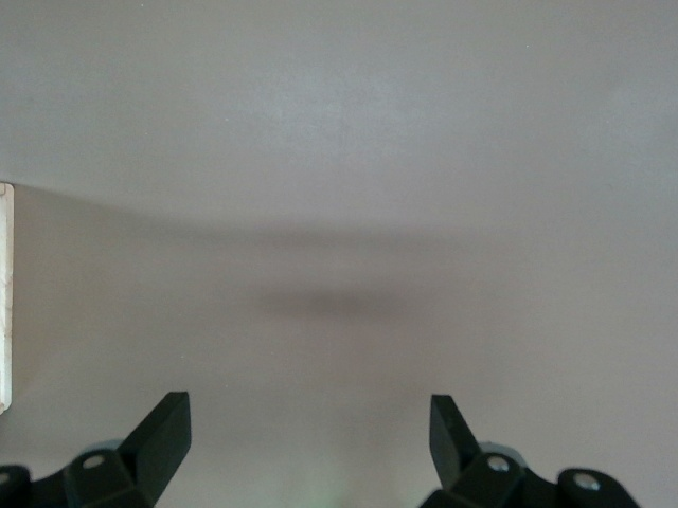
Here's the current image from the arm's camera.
The point at [328, 476] from the point at [378, 422], distance, in mm? Number only. -> 118
If I'm looking through this camera, how far away is the point at [536, 296], in mm? Number only. -> 581
the point at [195, 85] vs the point at [378, 422], which is further away -> point at [378, 422]
Could you check if the point at [410, 192] is closer to the camera than 400 millimeters? True or false? -> False.
Figure out whether the point at [497, 198] or the point at [328, 476] is nearer the camera. -> point at [497, 198]
What's the distance to the point at [150, 184] from the camera position, in mm? Number only. -> 536
If you measured straight from the point at [497, 198] to the point at [150, 184] with a ruler, what would you get, in mm? Number only. -> 445
